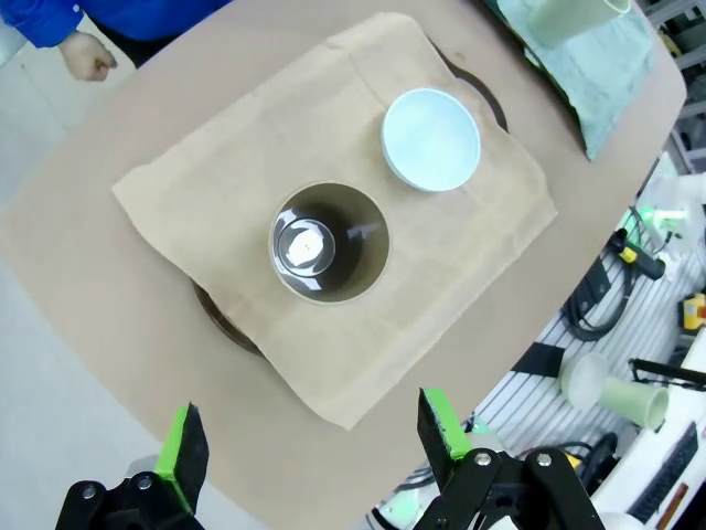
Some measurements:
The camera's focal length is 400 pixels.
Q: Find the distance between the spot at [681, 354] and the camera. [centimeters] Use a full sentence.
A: Measured from the camera, the spot at [681, 354] is 77.0 cm away.
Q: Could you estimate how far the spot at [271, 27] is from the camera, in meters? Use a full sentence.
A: From where the picture was taken, the spot at [271, 27] is about 0.415 m away.
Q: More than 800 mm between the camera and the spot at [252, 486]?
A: no
